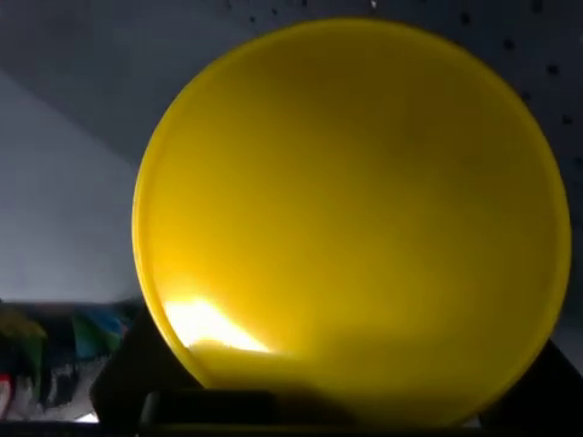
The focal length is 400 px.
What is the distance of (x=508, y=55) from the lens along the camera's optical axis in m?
0.212

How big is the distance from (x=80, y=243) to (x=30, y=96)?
0.140 metres

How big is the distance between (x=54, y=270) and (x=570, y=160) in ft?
1.166

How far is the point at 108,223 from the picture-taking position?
0.293m

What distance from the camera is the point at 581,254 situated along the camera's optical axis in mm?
276

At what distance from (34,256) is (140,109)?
0.138 metres

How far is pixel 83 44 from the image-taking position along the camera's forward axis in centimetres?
33.4

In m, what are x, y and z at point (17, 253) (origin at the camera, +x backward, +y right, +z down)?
(-0.288, -0.205, 0.026)

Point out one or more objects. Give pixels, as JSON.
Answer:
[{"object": "lid", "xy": [349, 205]}]

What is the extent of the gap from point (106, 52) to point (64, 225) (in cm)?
15.2

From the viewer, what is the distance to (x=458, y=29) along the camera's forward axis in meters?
0.219

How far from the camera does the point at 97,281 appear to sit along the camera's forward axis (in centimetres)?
28.2

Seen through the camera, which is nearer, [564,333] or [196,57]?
[564,333]

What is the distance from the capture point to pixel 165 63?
0.326 meters

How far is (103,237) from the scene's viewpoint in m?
0.290

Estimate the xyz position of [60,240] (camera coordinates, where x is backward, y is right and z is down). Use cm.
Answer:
(-29.0, -17.4, 1.7)
